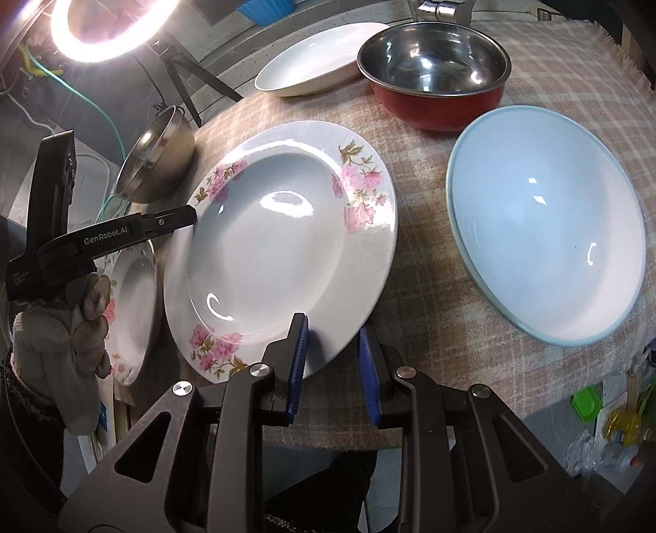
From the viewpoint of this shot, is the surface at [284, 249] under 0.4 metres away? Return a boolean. true
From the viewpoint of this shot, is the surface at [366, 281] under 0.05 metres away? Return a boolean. false
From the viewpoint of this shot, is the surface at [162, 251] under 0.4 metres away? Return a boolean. true
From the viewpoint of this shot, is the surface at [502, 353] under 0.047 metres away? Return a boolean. false
